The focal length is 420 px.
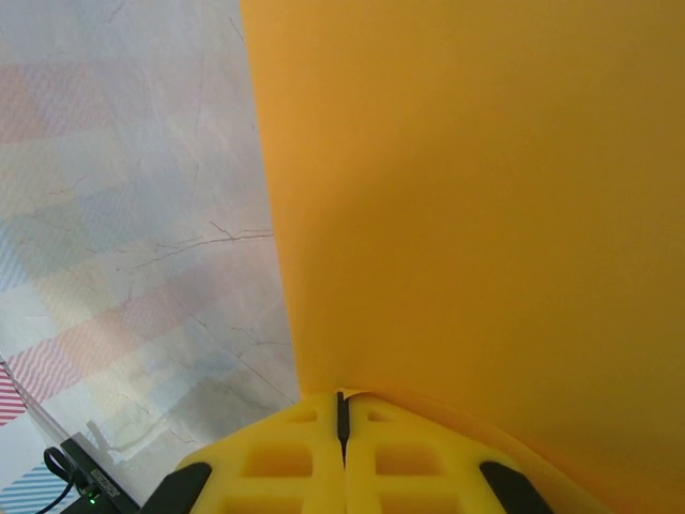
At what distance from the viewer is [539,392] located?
63 millimetres

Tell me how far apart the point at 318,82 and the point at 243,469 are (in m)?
0.060

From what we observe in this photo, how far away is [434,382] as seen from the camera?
7.5 centimetres

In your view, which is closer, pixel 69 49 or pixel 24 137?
pixel 69 49

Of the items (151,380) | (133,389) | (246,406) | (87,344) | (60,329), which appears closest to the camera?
(246,406)

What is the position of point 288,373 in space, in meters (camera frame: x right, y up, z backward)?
(-0.012, -0.029, -0.106)

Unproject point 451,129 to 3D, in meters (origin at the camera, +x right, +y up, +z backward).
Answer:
(0.015, 0.017, -0.055)

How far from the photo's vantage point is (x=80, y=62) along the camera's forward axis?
10.7 cm

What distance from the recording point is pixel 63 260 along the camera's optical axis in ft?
0.613

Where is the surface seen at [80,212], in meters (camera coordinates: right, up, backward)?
(-0.092, 0.016, -0.149)

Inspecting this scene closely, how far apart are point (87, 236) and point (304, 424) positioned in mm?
124

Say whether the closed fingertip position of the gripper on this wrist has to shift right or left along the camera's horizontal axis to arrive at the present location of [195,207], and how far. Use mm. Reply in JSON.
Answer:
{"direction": "left", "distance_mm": 36}

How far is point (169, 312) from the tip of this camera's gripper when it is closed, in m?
0.073

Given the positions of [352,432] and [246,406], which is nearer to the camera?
[352,432]

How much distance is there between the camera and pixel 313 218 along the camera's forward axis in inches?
3.06

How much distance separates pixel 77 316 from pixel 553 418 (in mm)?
222

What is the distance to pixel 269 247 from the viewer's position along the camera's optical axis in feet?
0.294

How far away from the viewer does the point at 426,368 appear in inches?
2.96

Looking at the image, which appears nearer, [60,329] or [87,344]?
[87,344]

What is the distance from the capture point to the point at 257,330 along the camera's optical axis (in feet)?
0.349

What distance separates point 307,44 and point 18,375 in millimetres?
591

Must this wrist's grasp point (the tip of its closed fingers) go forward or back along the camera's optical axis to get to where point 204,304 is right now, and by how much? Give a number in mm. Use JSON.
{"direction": "forward", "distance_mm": 26}

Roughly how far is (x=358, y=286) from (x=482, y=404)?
29mm

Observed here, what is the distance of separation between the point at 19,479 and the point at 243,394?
65.4cm

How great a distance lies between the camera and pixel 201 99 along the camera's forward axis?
3.27 inches

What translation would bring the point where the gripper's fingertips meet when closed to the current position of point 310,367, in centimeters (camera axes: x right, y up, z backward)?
(-0.8, 0.9, -0.6)

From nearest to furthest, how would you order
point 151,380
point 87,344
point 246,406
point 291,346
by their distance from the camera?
point 291,346, point 246,406, point 151,380, point 87,344
